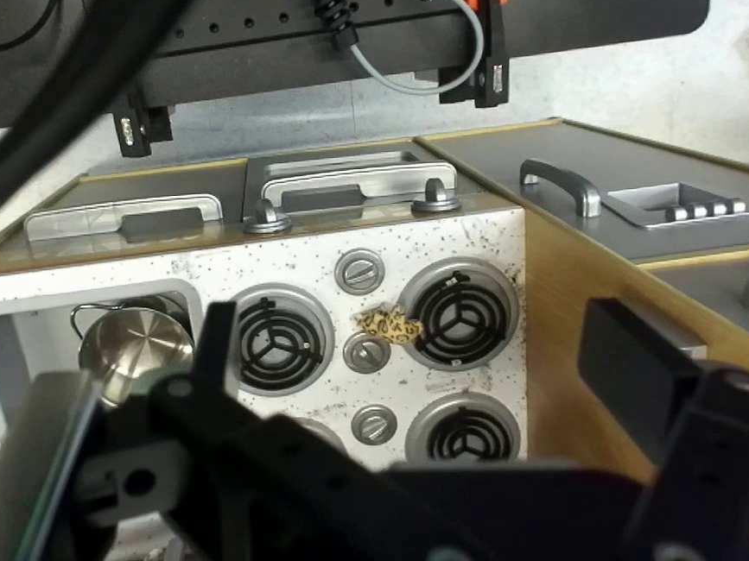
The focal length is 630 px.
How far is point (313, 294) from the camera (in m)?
0.687
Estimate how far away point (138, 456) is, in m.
0.102
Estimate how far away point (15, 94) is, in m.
0.495
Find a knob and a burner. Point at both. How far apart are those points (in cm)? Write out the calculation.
Knob: at (365, 356), depth ≈ 70.4 cm
Burner: at (460, 314), depth ≈ 68.2 cm
Difference in the image plane ≈ 11.1 cm
Depth difference = 70.4 - 68.2 = 2.2 cm
Total distance = sqrt(difference in the image plane^2 + depth difference^2) = sqrt(11.1^2 + 2.2^2) = 11.3 cm
